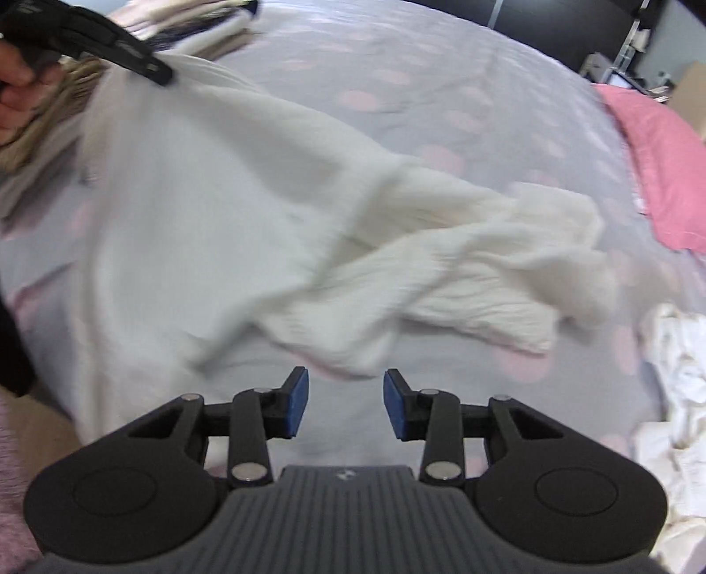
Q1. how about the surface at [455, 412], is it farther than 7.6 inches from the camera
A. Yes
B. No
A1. B. No

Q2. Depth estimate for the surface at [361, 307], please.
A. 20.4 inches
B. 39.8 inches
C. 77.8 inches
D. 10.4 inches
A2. D. 10.4 inches

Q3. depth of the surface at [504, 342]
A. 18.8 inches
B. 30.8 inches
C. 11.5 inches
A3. C. 11.5 inches

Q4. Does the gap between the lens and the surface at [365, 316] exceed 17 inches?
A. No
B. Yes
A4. A. No

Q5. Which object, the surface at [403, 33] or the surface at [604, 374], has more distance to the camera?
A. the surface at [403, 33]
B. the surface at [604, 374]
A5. A. the surface at [403, 33]

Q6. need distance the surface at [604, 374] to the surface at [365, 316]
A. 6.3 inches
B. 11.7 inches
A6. B. 11.7 inches

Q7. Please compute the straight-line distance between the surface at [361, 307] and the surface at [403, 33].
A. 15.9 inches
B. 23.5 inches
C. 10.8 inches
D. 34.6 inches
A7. D. 34.6 inches

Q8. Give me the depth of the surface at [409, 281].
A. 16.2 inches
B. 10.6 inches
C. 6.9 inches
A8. B. 10.6 inches

